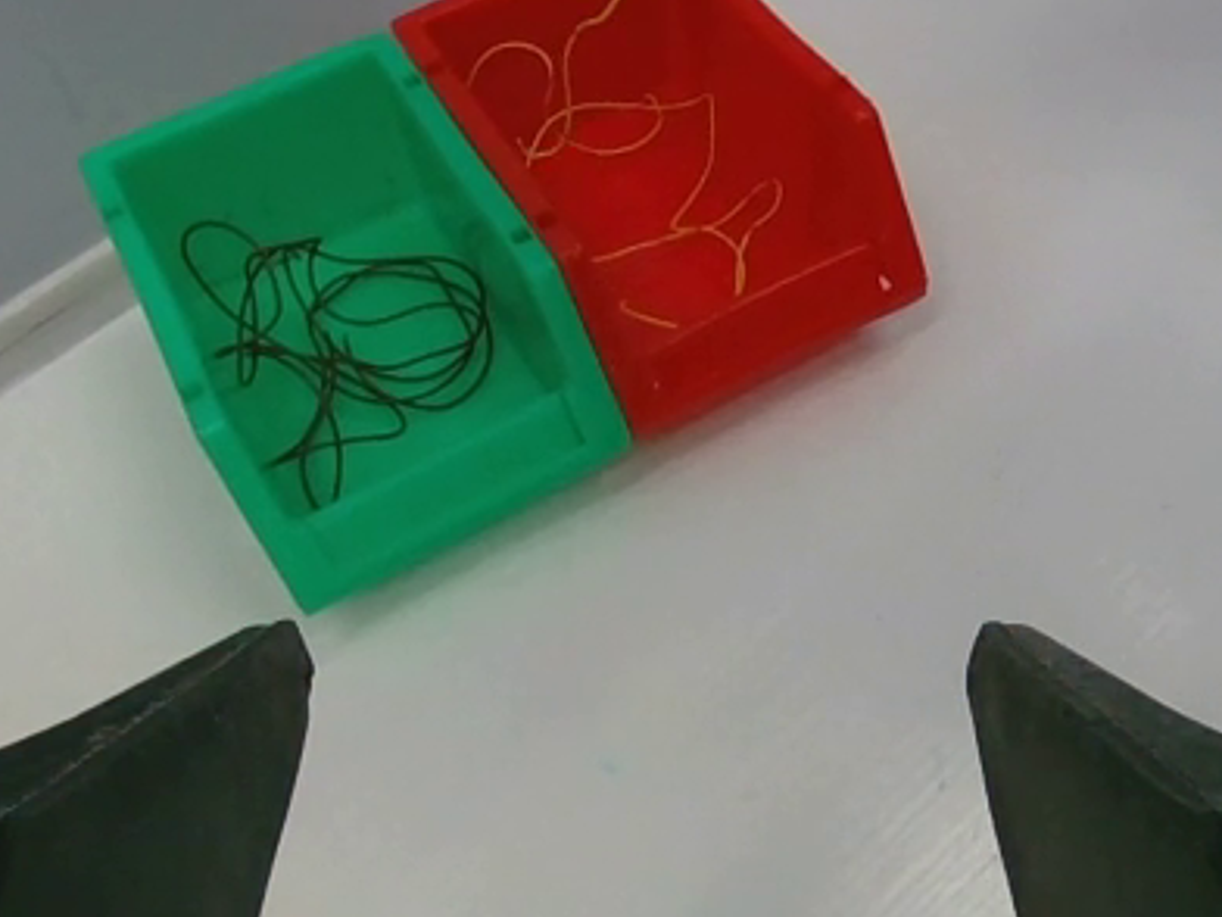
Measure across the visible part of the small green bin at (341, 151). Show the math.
Real size ≈ 11.8 cm
Opposite edges: (181, 394), (524, 222)
Size in pixels = √((524 − 181)² + (394 − 222)²) = 384 px
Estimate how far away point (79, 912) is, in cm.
9.4
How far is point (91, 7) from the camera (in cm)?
45.5
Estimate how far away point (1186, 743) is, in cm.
10.1
